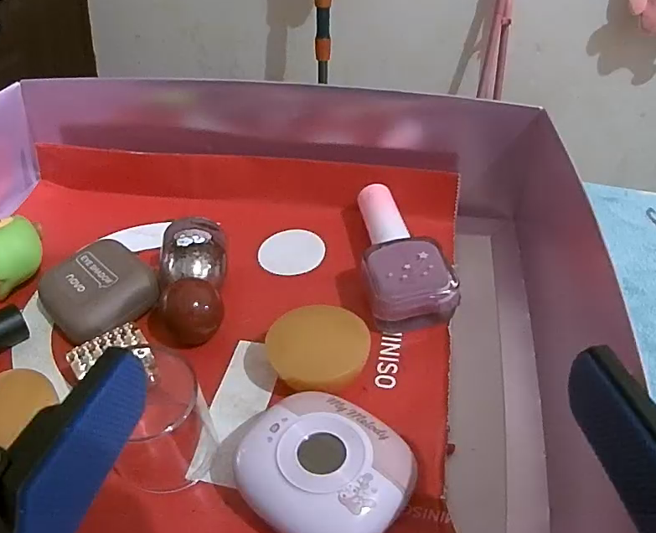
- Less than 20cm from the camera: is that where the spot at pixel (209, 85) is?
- no
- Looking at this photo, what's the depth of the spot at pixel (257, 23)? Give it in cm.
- about 111.3cm
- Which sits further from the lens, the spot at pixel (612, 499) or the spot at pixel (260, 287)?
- the spot at pixel (260, 287)
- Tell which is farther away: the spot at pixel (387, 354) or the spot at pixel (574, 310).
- the spot at pixel (387, 354)
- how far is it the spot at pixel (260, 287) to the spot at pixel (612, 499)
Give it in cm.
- about 16.7cm
